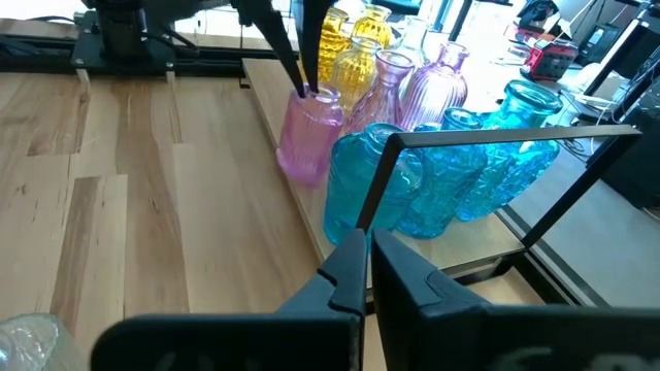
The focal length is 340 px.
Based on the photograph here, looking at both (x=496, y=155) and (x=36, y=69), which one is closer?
(x=496, y=155)

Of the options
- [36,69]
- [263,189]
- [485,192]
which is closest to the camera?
[485,192]

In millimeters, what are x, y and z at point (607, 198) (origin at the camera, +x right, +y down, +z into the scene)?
(1858, 84, 2274)

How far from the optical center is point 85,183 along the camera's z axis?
321 mm

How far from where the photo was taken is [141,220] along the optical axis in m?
0.306

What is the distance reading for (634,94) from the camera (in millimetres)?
2728

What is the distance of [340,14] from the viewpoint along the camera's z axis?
17.20 inches

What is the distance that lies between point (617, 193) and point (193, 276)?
297.9cm

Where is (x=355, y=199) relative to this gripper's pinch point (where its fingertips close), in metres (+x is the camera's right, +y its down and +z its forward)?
(0.003, -0.009, 0.131)

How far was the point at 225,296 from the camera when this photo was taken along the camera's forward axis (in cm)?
26.9

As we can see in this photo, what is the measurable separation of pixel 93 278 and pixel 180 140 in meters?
0.193

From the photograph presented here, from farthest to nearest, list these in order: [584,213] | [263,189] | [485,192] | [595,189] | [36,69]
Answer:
[595,189]
[584,213]
[36,69]
[263,189]
[485,192]

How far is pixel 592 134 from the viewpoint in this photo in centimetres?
20.7

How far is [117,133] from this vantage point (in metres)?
0.386

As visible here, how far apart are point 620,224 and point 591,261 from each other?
55.1 cm

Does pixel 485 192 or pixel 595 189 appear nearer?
pixel 485 192

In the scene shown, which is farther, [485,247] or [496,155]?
[485,247]

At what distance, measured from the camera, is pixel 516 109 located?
0.260 m

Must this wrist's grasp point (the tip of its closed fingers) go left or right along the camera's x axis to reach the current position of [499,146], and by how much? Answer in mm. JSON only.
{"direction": "right", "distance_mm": 116}

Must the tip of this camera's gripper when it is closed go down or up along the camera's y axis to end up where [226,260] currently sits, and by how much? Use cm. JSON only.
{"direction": "down", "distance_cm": 4.7}

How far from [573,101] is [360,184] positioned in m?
4.011

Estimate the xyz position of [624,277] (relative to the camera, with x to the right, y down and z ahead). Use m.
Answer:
(1.488, 0.474, 1.717)

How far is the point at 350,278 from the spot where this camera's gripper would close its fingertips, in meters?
0.040

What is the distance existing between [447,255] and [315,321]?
0.280 metres

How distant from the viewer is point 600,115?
9.827 ft

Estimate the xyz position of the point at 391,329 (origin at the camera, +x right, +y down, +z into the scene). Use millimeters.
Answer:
(13, 33, 77)

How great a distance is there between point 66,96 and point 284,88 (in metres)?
0.272
